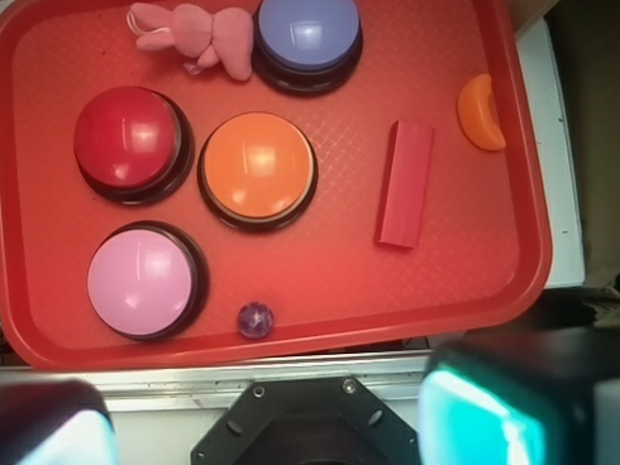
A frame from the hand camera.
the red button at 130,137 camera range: 27.6 centimetres.
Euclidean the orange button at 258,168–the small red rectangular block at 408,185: 10.6 centimetres.
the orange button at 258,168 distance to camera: 28.2 centimetres.
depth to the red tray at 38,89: 30.5 centimetres.
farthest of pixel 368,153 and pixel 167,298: Pixel 368,153.
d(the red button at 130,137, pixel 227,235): 9.5 centimetres.
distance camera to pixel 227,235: 30.3 centimetres.
